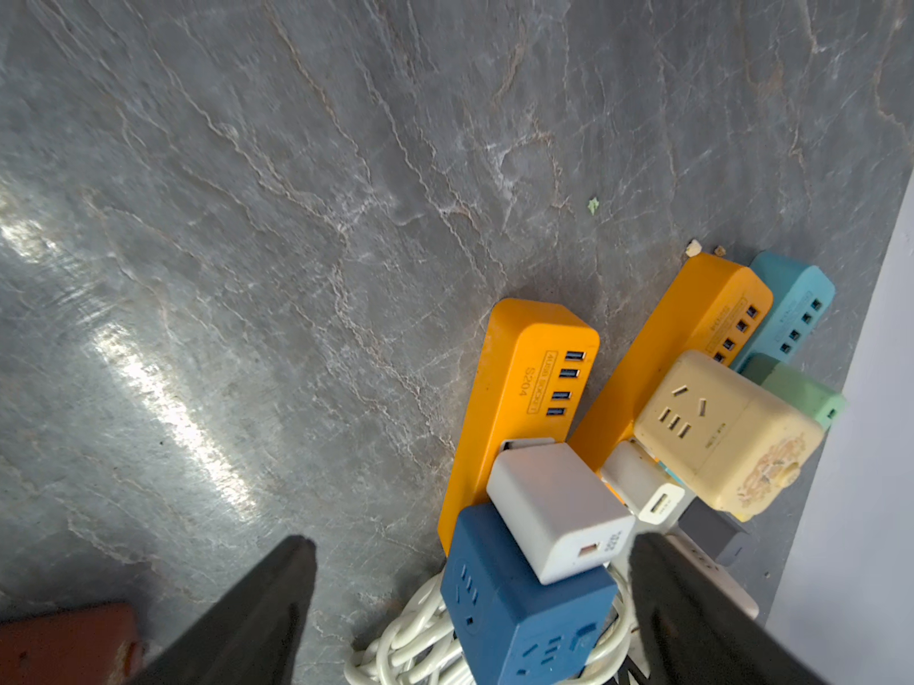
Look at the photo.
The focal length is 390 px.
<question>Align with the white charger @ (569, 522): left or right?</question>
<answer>Right</answer>
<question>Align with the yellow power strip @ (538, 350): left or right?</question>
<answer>Right</answer>
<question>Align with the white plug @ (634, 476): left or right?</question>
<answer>Right</answer>
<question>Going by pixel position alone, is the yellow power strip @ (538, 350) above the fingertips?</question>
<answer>Yes</answer>
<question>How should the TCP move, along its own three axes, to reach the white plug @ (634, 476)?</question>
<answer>Right 9.6 cm, then down 7.6 cm, then forward 9.8 cm</answer>
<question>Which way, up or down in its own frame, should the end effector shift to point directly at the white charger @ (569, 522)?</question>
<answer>Down</answer>
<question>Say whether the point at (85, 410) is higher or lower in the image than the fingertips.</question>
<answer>Higher</answer>
